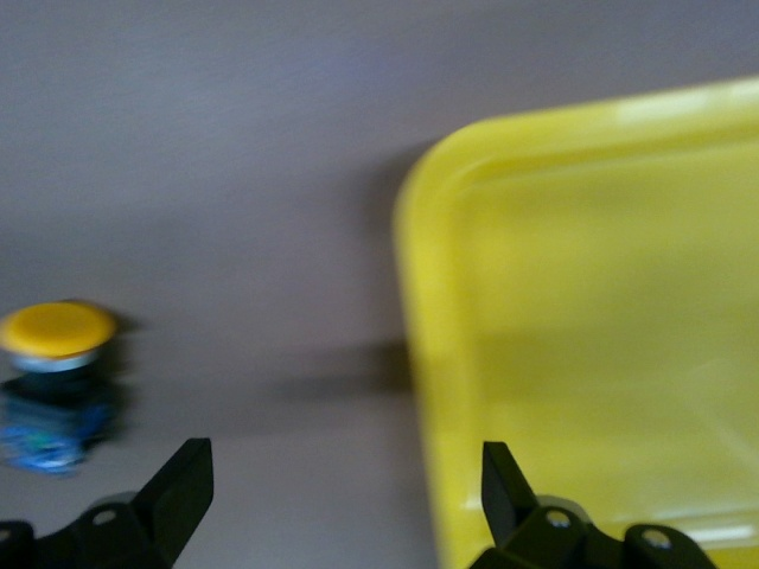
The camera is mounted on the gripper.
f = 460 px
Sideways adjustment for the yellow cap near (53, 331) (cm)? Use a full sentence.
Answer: Measured left/right from the fingertips, the yellow cap near (53, 331) sits 13.0 cm left.
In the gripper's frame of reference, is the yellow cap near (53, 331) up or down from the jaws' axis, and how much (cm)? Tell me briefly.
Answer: Move the gripper 3.6 cm up.
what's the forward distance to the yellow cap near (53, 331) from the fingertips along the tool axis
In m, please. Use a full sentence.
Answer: To be level with the yellow cap near (53, 331), the gripper must still advance 0.037 m.
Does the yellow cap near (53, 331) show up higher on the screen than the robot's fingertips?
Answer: Yes.
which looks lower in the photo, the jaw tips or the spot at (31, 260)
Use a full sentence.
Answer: In the photo, the jaw tips appear lower than the spot at (31, 260).
